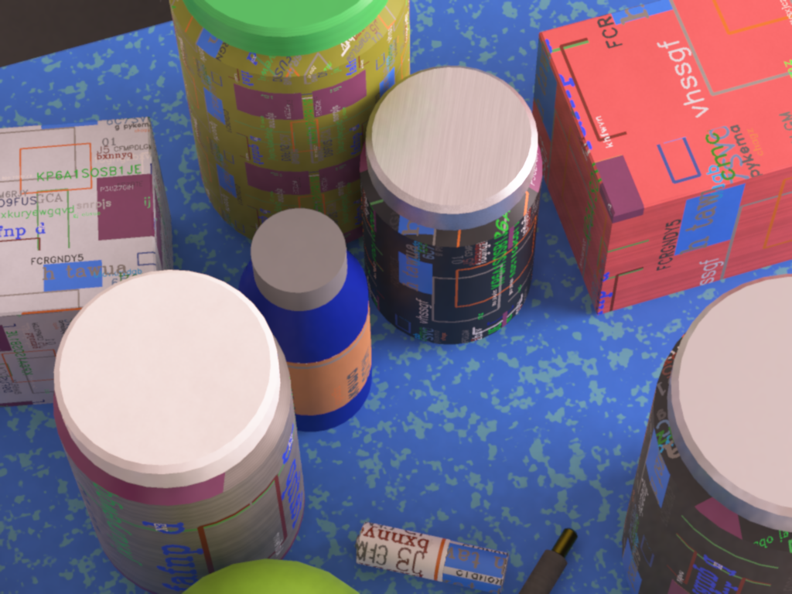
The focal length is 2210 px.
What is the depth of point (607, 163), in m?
0.734
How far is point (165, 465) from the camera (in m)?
0.644
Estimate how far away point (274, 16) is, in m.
0.679
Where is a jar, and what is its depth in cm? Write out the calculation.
Location: (450, 203)
Opposite edges: (361, 205), (538, 205)
Size in the image = 538 - 361 = 177 px
True size ≈ 5.8 cm
Distance = focal length × true size / size in the image = 2210 × 5.8 / 177 = 72.4 cm
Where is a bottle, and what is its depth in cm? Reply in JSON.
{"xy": [313, 313], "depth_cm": 70.4}
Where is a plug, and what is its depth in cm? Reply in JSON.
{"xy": [550, 565], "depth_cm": 74.2}
